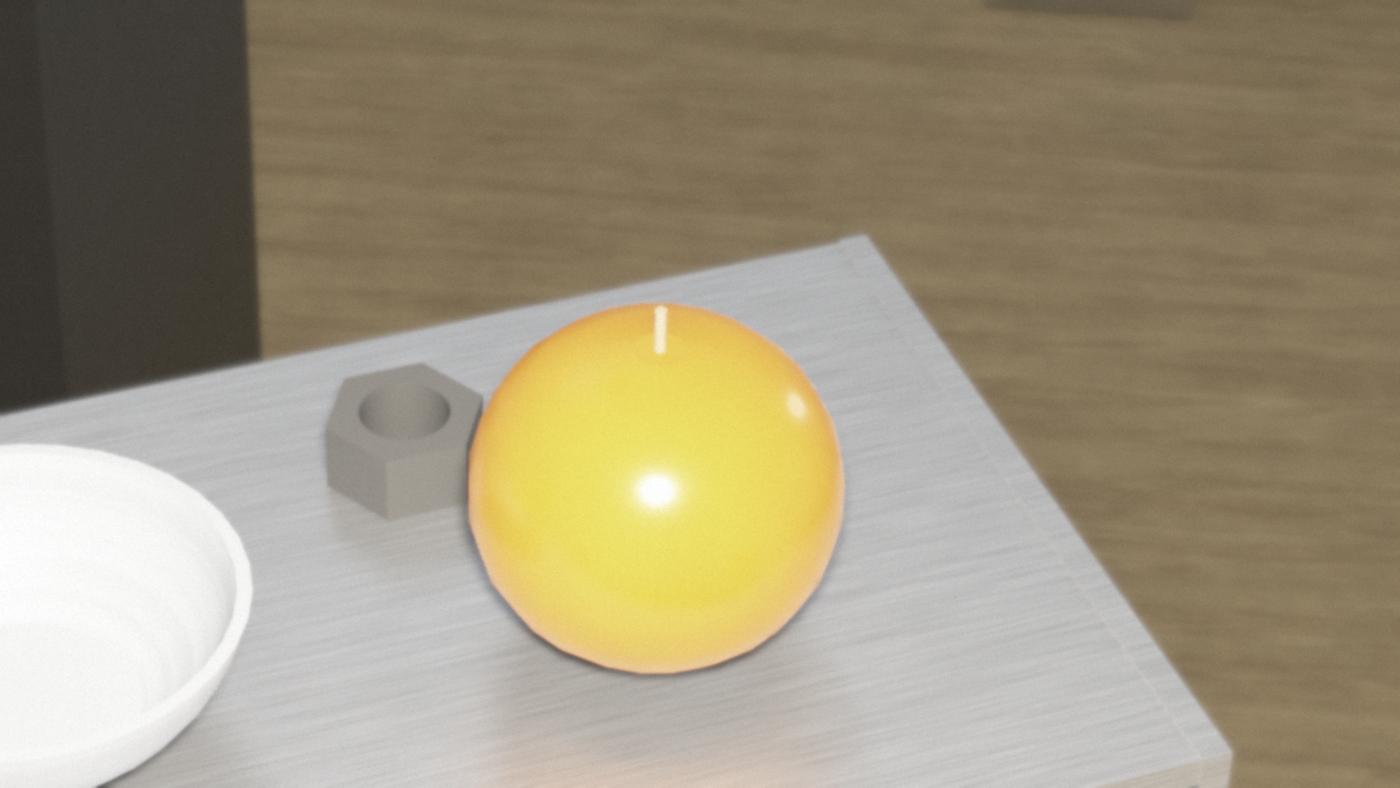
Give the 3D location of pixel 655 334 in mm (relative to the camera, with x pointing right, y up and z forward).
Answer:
(-9, 12, 858)

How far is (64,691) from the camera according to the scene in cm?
87.7

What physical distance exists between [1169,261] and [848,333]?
2.420 metres

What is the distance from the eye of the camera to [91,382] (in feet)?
6.934

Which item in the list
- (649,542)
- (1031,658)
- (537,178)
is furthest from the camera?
(537,178)

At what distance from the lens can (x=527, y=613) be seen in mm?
871

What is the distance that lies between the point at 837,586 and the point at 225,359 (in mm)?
1687

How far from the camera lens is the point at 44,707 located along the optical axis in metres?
0.873

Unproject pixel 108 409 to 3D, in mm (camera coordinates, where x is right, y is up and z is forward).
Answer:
(-136, -4, 959)

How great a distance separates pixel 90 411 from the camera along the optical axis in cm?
95.9

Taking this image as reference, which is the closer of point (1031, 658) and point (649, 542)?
point (649, 542)

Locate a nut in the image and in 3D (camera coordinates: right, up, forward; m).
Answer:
[402, 440], at (-0.066, -0.010, 0.926)

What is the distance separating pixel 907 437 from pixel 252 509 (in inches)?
5.96

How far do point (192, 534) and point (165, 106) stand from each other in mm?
1432

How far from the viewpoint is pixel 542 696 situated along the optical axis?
2.907 ft

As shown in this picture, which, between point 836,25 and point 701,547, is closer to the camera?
point 701,547

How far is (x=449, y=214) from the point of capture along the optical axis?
134.15 inches

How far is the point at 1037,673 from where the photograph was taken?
89.6 cm
